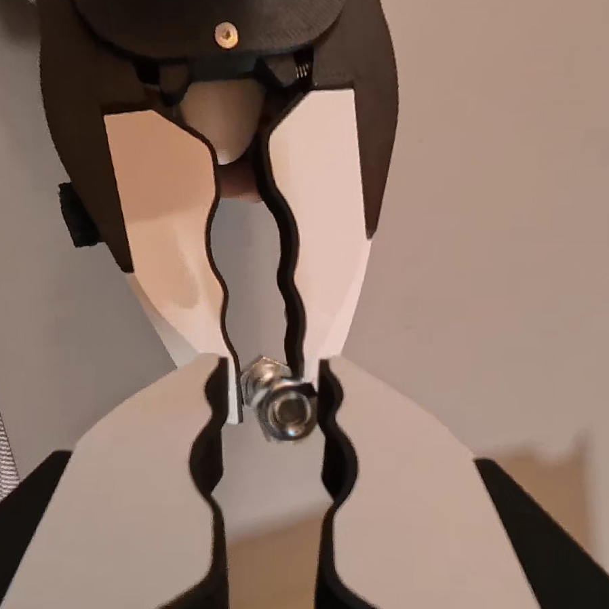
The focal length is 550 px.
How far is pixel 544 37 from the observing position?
31.0cm

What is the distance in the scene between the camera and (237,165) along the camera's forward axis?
0.653 feet

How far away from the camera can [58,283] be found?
26.2 cm

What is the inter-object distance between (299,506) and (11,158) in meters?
0.227

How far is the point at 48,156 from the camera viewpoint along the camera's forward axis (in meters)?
0.258

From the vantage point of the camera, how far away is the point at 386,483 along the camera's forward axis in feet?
0.286

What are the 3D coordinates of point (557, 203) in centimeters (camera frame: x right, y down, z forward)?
(13.8, -5.1, 32.0)

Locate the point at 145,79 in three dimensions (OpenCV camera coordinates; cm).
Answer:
(-4.4, -6.0, 16.0)

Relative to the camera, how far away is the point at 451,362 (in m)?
0.314

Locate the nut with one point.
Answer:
[254,386]

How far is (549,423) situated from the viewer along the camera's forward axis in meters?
0.333

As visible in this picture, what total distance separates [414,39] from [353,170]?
162 millimetres

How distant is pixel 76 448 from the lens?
9.1 cm
